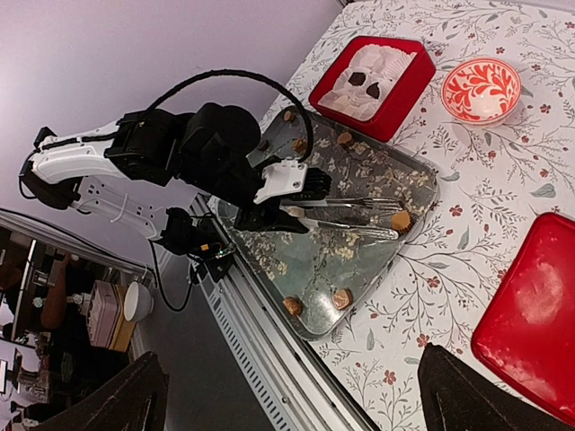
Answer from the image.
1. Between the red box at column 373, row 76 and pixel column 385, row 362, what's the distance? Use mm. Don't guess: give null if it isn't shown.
Roughly 476 mm.
